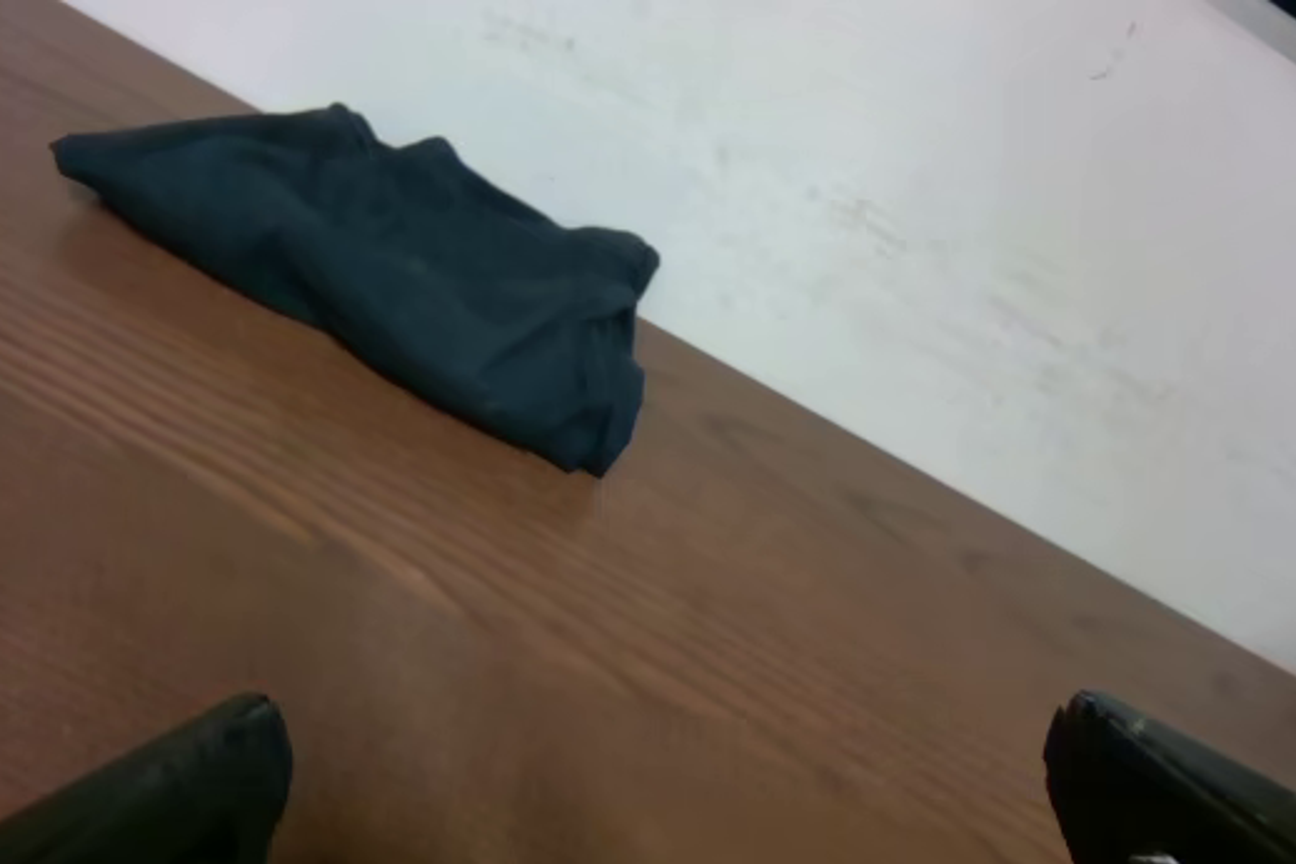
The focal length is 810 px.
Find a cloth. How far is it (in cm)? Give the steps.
Pixel: (358, 233)
Opposite edges: (153, 128), (644, 376)
Apparent size = √((644 − 153)² + (376 − 128)²) = 550 px
True size ≈ 28.3 cm
Distance from the camera = focal length × true size ÷ apparent size = 810 × 28.3 ÷ 550 = 41.7 cm
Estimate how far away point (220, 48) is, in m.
0.541
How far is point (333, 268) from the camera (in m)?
0.379
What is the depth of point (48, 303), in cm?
33.0
